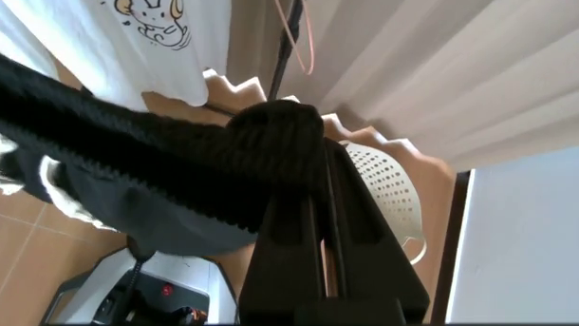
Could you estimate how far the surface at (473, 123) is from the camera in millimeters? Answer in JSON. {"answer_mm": 1101}
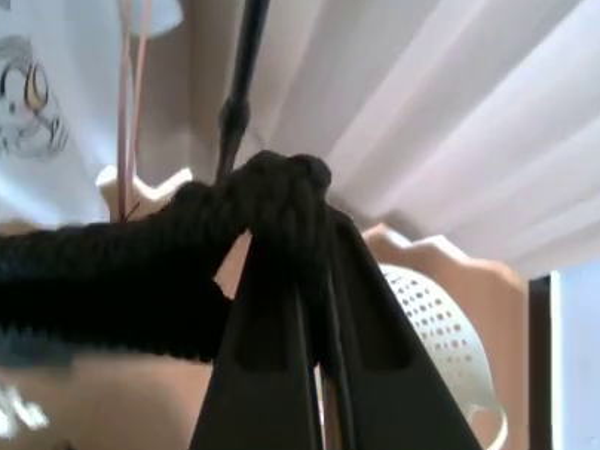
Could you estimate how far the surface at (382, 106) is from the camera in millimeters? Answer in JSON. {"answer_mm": 845}
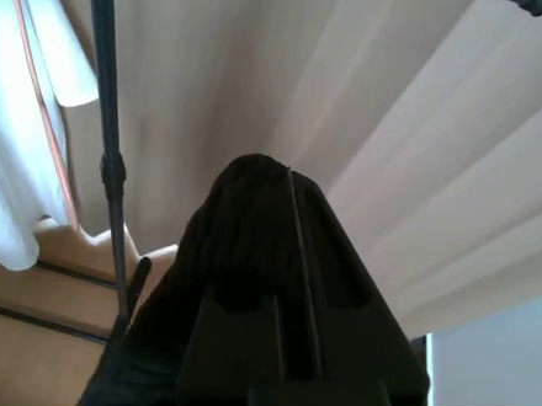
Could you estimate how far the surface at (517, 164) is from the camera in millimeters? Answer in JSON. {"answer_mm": 690}
